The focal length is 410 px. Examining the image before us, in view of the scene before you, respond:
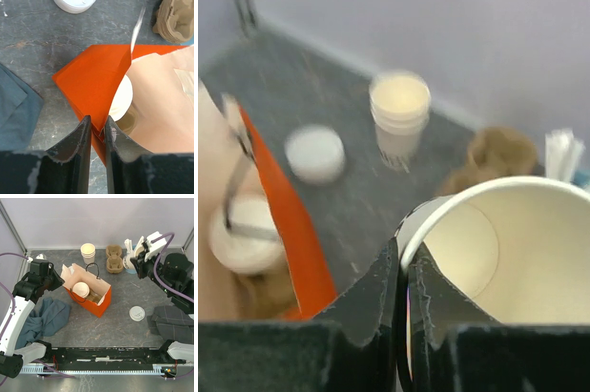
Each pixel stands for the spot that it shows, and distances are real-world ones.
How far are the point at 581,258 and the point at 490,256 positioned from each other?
4.8 centimetres

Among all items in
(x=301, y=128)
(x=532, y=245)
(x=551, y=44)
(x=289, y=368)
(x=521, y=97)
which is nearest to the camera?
(x=289, y=368)

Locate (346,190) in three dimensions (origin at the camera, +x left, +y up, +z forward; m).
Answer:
(0.078, 0.009, 0.688)

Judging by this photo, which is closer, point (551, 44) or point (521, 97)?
point (551, 44)

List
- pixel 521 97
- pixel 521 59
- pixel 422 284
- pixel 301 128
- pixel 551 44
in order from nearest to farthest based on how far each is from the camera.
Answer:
pixel 422 284 < pixel 551 44 < pixel 521 59 < pixel 521 97 < pixel 301 128

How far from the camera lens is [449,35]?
0.698 metres

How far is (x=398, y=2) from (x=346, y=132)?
9.43 inches

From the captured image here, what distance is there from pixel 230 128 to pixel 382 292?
0.386 meters

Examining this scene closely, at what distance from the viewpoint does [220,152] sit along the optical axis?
0.441 meters

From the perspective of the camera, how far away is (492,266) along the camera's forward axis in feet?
0.630

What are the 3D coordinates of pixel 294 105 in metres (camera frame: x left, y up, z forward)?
(0.188, 0.171, 0.788)

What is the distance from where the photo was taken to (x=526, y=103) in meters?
0.705

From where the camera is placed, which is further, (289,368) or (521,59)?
(521,59)

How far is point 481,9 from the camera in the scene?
24.86 inches

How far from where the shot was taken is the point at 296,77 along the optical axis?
0.830 metres

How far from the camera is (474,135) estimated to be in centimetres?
76.8

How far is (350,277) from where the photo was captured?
60.5 cm

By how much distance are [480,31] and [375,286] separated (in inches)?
25.36

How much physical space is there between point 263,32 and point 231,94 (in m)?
0.193

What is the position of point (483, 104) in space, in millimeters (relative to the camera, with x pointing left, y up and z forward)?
(-166, 169, 759)

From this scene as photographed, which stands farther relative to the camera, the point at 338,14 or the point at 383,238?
the point at 338,14

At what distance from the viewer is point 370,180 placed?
70.3 centimetres

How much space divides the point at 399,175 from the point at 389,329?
2.106ft
